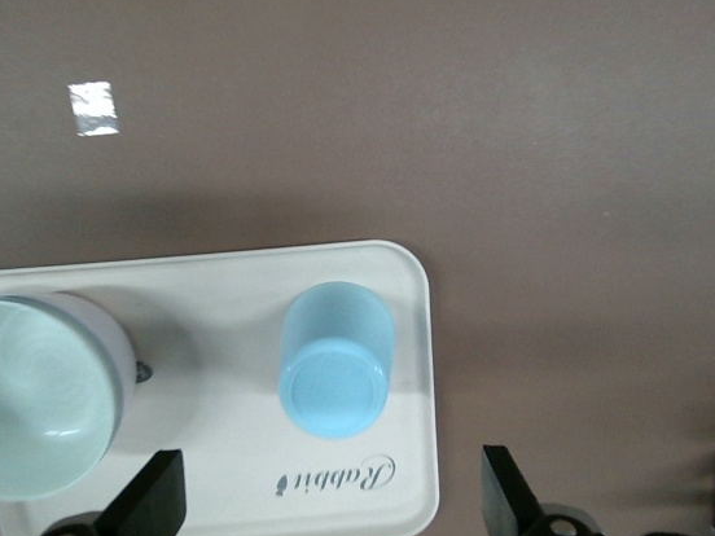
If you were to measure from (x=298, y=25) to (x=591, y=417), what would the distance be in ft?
1.08

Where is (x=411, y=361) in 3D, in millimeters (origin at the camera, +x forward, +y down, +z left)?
(344, 64, -37)

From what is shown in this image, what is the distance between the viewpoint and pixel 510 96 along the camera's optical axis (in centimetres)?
30.9

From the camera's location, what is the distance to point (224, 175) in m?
0.32

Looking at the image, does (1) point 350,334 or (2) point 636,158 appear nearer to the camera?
(1) point 350,334

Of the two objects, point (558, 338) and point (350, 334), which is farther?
point (558, 338)

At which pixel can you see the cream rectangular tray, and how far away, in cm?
(246, 276), 32.8 cm

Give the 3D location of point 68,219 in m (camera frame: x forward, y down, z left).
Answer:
(0.319, -0.031, 0.183)

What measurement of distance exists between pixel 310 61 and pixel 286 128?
42mm

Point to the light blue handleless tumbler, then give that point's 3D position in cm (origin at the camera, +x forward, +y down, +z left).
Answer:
(336, 361), at (25.1, 4.7, 1.1)

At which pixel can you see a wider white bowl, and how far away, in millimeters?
(21,396), 326 millimeters

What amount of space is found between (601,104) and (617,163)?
0.04m

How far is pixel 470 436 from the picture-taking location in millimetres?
359

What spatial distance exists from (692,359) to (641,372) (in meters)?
0.04

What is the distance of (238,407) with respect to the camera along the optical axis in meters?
0.35

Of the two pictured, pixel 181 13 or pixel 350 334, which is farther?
pixel 181 13

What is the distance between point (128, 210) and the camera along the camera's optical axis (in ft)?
1.04

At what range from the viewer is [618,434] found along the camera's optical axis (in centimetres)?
36.1

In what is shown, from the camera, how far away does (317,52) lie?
0.987 feet

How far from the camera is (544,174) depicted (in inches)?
12.59
